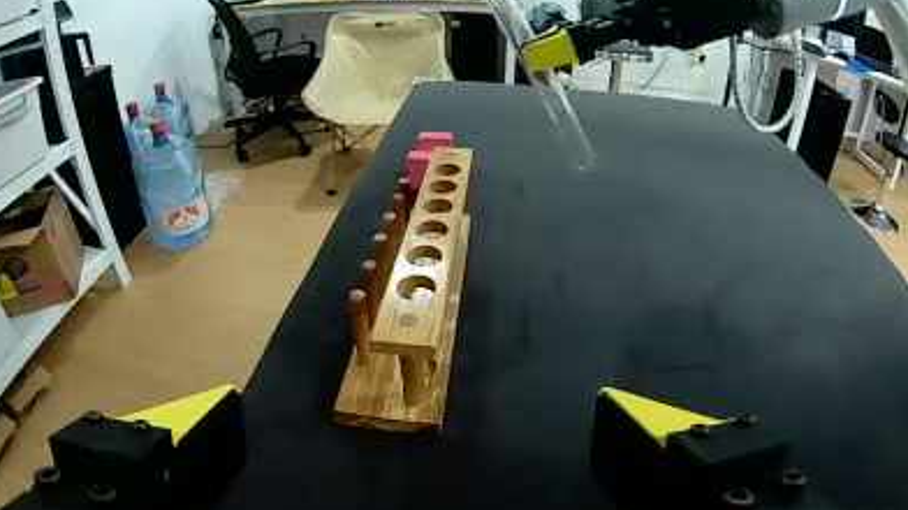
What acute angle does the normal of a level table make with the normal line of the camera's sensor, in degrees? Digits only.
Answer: 54
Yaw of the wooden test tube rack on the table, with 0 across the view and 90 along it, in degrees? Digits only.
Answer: 83
